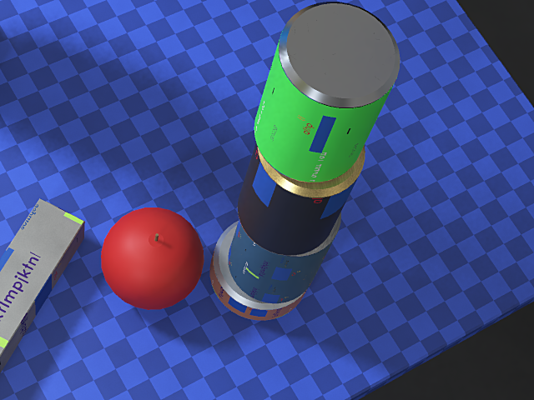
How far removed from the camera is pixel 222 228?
1079 millimetres

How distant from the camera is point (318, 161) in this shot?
0.789 metres

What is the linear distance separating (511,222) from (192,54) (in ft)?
1.081

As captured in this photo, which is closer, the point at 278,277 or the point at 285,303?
the point at 278,277

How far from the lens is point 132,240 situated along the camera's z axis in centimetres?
98.1

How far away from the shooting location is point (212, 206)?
108.6 centimetres

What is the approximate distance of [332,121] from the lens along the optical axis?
741mm

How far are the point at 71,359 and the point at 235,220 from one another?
188 millimetres

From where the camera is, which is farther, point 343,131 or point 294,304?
point 294,304

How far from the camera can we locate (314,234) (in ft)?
2.907

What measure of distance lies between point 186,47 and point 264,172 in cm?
35.1

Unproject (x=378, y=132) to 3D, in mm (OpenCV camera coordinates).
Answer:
(103, -63, 1144)

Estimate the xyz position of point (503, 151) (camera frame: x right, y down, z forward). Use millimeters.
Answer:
(220, -45, 1156)

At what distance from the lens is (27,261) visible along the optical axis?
0.999 meters

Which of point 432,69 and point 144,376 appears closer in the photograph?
point 144,376

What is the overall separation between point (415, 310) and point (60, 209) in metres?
0.315

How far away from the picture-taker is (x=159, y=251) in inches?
38.52
